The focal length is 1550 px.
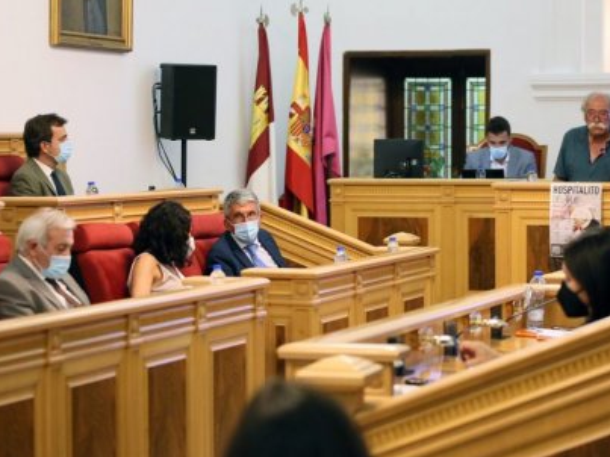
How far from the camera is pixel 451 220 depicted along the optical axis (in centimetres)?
1086

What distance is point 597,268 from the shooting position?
167 inches

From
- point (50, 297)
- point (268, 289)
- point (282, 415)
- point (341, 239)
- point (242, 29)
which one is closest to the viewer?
point (282, 415)

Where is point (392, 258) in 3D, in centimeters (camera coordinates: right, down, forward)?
(47, 16, 819)

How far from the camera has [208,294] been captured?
590 cm

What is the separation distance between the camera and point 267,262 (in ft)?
26.4

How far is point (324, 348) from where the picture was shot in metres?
3.63

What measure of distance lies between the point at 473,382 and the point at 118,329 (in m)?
2.16

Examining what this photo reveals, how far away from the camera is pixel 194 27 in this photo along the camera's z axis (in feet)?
41.4

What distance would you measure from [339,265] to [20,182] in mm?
1884

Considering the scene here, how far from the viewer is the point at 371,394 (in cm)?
352

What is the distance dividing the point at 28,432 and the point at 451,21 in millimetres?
10160

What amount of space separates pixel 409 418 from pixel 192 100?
8.55m

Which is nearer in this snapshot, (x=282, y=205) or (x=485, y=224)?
(x=485, y=224)

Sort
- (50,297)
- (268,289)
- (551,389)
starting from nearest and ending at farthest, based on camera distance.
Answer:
(551,389) < (50,297) < (268,289)

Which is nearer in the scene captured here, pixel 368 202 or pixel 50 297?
pixel 50 297

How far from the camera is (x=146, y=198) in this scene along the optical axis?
8.18 metres

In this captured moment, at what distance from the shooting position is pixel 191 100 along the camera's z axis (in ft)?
38.6

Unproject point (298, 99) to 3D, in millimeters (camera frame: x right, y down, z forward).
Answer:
(-54, -1160, 13876)

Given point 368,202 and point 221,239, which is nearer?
point 221,239

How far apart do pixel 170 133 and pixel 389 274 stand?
3.85 meters

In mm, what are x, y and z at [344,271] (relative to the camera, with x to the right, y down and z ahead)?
(190, 208, 7471)

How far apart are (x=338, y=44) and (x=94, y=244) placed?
7.92 meters
